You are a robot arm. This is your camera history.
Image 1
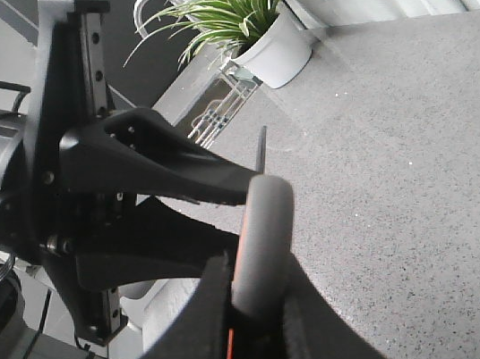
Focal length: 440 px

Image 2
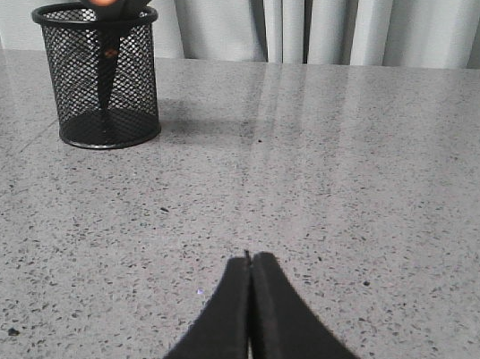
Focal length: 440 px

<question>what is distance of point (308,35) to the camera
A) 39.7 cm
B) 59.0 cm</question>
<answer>B</answer>
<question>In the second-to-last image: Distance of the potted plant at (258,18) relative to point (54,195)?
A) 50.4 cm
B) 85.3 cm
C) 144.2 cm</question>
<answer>B</answer>
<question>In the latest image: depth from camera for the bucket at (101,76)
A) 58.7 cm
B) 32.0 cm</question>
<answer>B</answer>
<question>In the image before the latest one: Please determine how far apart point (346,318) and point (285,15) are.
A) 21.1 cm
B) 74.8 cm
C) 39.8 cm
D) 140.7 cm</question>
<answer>B</answer>
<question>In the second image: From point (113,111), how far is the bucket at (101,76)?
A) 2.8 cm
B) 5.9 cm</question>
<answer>A</answer>
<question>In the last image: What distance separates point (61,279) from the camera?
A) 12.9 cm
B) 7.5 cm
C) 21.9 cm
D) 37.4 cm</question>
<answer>C</answer>
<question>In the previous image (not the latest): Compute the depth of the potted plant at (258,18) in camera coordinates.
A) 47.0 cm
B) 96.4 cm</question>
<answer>B</answer>
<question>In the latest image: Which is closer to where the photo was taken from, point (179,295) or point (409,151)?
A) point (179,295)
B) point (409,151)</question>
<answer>A</answer>
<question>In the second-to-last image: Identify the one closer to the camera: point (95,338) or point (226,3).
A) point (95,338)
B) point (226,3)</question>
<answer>A</answer>
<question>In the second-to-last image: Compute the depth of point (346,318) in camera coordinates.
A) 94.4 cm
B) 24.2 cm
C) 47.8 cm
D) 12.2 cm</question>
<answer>C</answer>
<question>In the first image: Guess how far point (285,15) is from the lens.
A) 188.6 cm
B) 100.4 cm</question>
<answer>B</answer>
